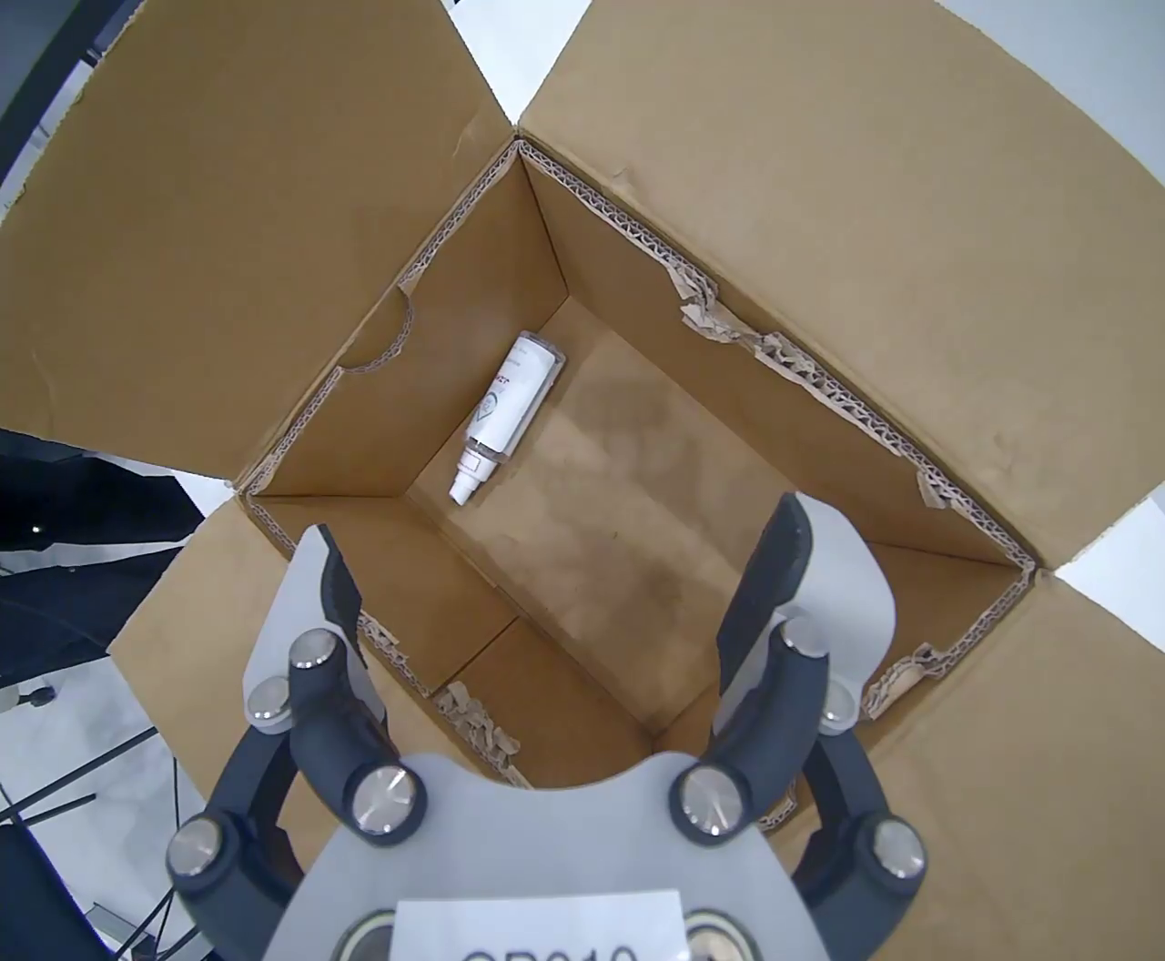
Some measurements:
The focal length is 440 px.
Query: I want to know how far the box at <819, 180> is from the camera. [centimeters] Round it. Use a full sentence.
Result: The camera sees the box at <819, 180> at a depth of 17 cm.
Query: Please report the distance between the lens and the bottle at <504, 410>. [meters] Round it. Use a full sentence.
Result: Relative to the camera, the bottle at <504, 410> sits at a depth of 0.32 m.
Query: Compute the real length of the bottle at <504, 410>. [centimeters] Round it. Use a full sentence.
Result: The longest measurement of the bottle at <504, 410> is around 14 cm.
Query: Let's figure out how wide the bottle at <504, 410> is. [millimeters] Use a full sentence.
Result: The bottle at <504, 410> has a width of 40 mm.
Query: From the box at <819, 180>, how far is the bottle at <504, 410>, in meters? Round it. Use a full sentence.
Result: As the crow flies, the box at <819, 180> to the bottle at <504, 410> is 0.23 m.
